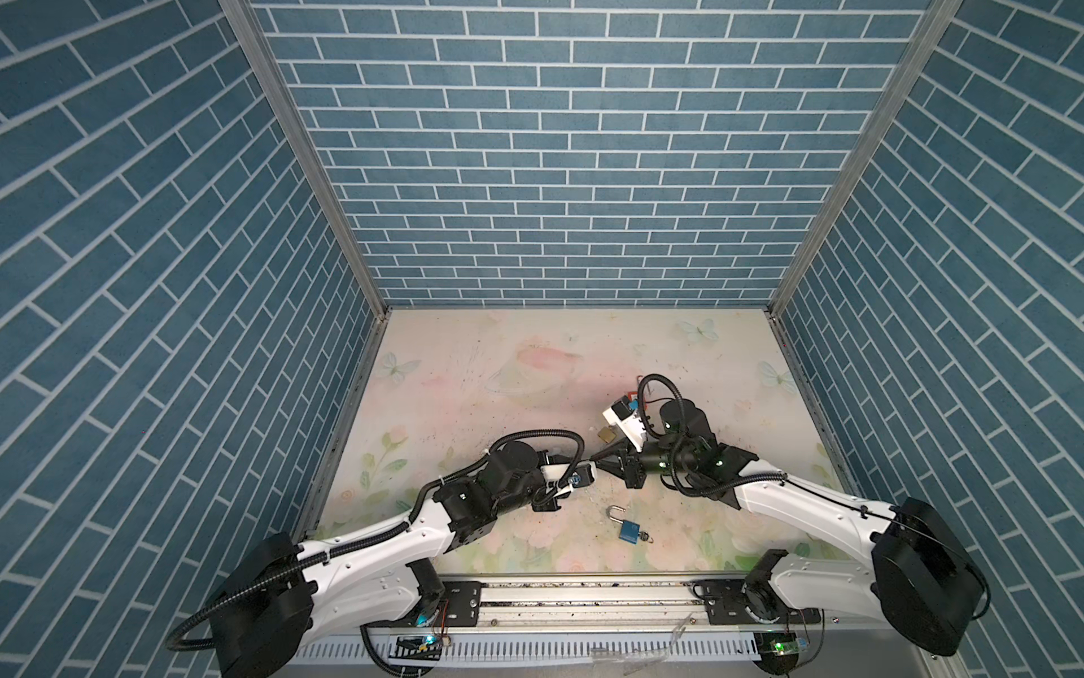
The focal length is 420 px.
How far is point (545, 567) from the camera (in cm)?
79.6
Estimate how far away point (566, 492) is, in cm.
71.3
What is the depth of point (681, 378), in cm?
108.1
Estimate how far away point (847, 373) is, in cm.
97.9
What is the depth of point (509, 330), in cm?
119.1
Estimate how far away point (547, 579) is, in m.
0.78
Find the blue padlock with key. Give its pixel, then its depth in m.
(631, 532), 0.829 m
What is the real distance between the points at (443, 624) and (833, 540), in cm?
62.6
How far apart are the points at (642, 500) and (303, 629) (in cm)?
62.5
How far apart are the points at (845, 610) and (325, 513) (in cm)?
92.2
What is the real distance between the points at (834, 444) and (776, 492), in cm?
60.7
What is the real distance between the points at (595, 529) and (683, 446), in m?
0.31
